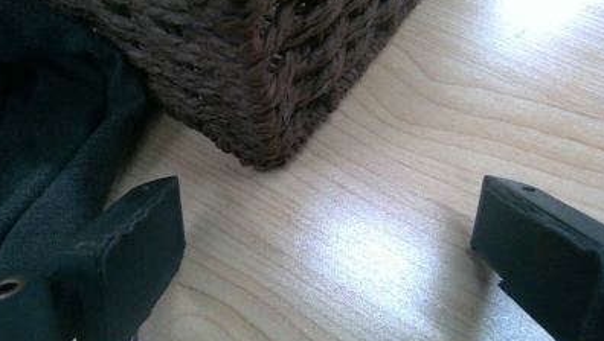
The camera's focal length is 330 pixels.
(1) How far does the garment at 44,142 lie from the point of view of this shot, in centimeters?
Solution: Roughly 10.3 cm
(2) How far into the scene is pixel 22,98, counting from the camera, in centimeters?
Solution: Roughly 10.8 cm
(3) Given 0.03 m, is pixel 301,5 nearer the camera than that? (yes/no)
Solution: No
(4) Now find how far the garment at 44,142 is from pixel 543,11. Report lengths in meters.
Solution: Roughly 0.205 m
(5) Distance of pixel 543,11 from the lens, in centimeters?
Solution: Roughly 14.9 cm
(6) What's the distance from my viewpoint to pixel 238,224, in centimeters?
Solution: Roughly 10.2 cm
